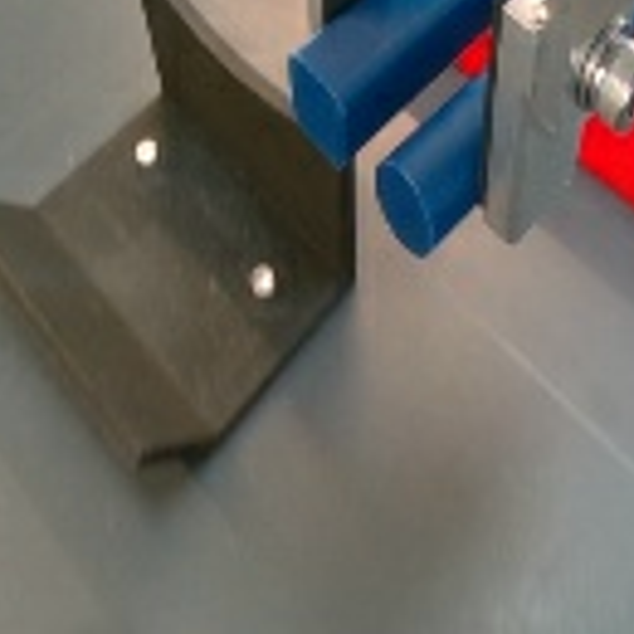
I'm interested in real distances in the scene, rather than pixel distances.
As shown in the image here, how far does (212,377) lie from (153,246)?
5.5 centimetres

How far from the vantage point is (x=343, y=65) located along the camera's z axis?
0.450 ft

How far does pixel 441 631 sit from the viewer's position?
0.26 meters

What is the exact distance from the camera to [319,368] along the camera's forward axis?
306 mm

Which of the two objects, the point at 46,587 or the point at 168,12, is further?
the point at 168,12

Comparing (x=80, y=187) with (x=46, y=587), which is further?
(x=80, y=187)

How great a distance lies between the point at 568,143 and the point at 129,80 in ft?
0.96

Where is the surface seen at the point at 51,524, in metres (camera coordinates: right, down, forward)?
(-0.094, 0.055, 0.288)

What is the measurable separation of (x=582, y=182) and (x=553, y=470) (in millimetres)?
109

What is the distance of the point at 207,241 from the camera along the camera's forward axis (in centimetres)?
32.5

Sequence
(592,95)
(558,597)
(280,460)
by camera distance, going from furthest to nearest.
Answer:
(280,460) > (558,597) > (592,95)

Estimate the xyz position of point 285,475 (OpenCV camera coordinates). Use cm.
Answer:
(-1.1, 4.4, 28.9)

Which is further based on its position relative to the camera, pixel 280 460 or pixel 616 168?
pixel 616 168

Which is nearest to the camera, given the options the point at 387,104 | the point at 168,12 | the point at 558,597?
the point at 387,104

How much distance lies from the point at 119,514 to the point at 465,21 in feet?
0.65

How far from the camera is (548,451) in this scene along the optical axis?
0.29m

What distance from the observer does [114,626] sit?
272 millimetres

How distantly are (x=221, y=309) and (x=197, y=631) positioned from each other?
9.2cm

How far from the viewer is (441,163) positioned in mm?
129

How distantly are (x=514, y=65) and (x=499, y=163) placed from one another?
1.6cm

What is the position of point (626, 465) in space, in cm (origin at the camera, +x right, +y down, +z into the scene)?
(11.8, 4.3, 28.1)

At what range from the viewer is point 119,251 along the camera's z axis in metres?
0.33

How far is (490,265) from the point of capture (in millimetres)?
321
